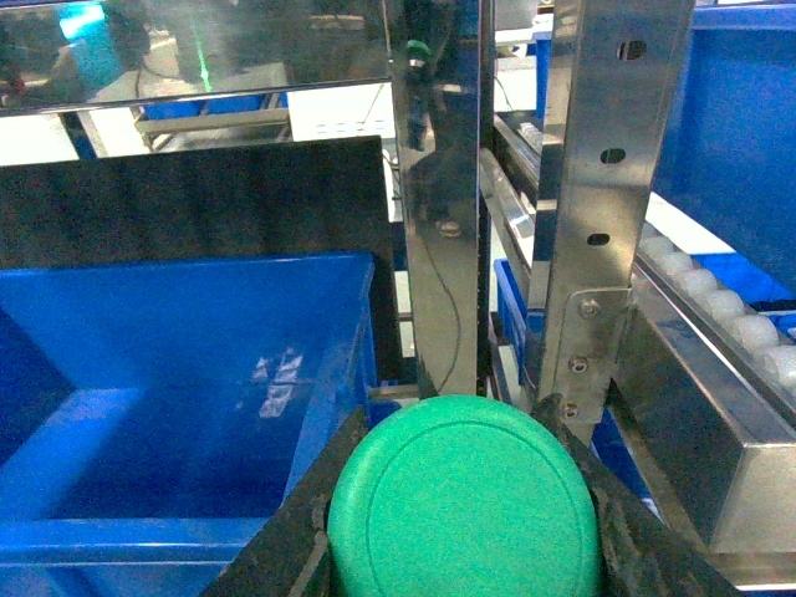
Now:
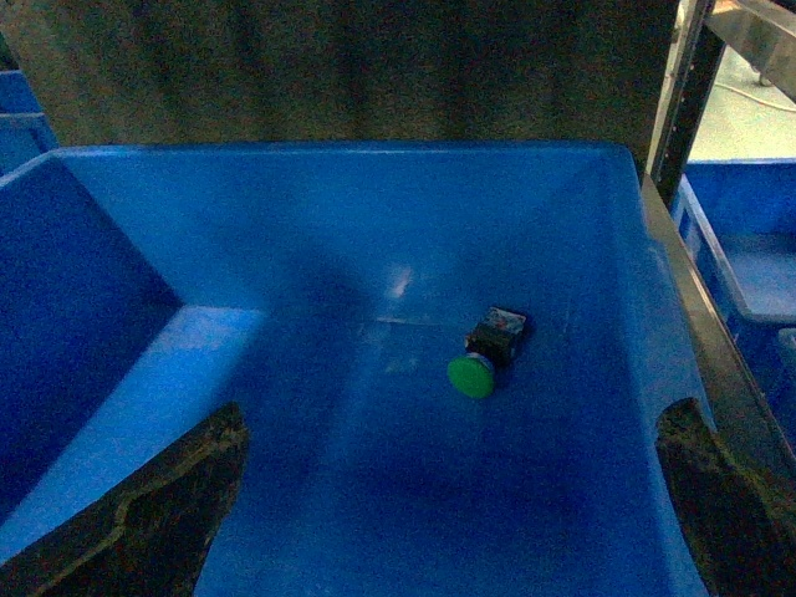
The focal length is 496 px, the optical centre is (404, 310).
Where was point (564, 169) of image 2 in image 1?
[335, 268]
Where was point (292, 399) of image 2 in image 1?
[165, 441]
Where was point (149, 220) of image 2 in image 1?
[54, 317]
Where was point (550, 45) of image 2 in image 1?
[316, 199]
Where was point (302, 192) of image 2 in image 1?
[172, 290]
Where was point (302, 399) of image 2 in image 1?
[173, 440]
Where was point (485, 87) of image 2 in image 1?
[284, 222]
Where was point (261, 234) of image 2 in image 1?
[143, 322]
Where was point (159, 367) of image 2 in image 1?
[56, 431]
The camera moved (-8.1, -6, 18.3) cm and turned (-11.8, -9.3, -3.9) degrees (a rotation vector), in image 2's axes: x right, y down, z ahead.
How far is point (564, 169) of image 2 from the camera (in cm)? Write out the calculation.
In image 1: (335, 268)
Lens distortion: small
With the camera's turn undone = (335, 268) rotated by (11.8, 9.3, 3.9) degrees = (422, 160)
Shift in x = 422 - 564 = -142 px
Pixels from centre = 422 - 404 = 18 px
Depth = (focal length · move right - pixels from centre · move ahead) / shift = (496 · (-8.1) - 18 · 18.3) / (-142) = (-4017.6 - 329.4) / (-142) = -4347 / (-142) = 30.6 cm
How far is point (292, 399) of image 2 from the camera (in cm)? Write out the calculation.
In image 1: (165, 441)
Lens distortion: small
With the camera's turn undone = (165, 441) rotated by (11.8, 9.3, 3.9) degrees = (259, 319)
Shift in y = 319 - 399 = -80 px
Pixels from centre = 319 - 310 = 9 px
Depth = (focal length · move down - pixels from centre · move ahead) / shift = (496 · (-6) - 9 · 18.3) / (-80) = (-2976 - 164.7) / (-80) = -3140.7 / (-80) = 39.3 cm
